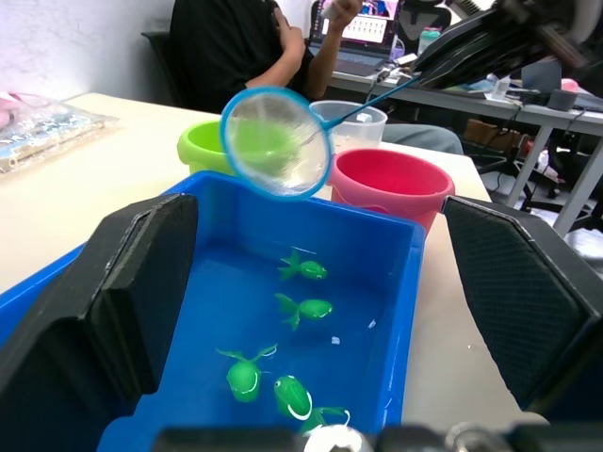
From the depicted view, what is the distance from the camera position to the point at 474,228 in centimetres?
8.3

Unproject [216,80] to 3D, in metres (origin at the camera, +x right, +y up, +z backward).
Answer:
(-0.209, 0.367, -0.954)

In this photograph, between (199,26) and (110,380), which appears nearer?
(110,380)

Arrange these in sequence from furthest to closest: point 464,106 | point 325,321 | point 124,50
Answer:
1. point 464,106
2. point 124,50
3. point 325,321

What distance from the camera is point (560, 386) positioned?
60 millimetres

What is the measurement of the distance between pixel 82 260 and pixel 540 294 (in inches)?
3.05

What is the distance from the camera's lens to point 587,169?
1.203 metres

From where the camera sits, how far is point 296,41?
1102mm

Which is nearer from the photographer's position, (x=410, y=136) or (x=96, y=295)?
(x=96, y=295)

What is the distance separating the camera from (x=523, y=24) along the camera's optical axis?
19.8 centimetres

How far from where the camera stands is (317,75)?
49.73 inches

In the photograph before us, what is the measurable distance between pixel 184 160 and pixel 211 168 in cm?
3.4

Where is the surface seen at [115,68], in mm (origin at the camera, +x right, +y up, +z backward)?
(-409, 347, -827)

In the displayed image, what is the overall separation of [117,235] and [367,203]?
0.766 feet

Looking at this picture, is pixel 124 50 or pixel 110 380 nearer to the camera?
pixel 110 380

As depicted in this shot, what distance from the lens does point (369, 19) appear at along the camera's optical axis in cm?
150.2

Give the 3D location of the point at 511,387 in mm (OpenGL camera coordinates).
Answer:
(42, -32, -70)

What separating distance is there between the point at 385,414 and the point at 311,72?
1.299 m

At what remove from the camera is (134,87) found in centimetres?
90.8

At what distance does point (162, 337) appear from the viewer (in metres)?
0.071

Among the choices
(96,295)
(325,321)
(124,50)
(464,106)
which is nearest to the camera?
(96,295)

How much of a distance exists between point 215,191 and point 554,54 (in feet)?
0.778
